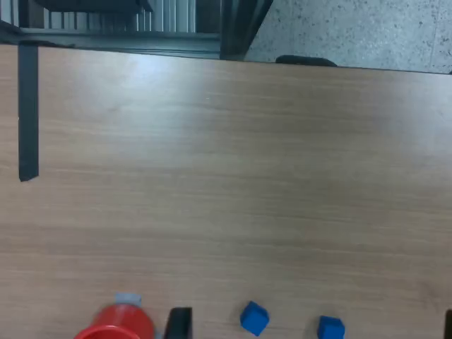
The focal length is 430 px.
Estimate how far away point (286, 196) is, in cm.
52.7
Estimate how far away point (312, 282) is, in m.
0.543
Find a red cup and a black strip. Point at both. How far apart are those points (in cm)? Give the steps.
Red cup: at (116, 326), depth ≈ 46.9 cm
Black strip: at (27, 113), depth ≈ 50.6 cm
Gap in the image plane ≈ 26.0 cm
Depth gap = 50.6 - 46.9 = 3.7 cm
Total distance = √(gap in the image plane² + depth gap²) = √(26.0² + 3.7²) = 26.3 cm
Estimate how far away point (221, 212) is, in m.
0.528
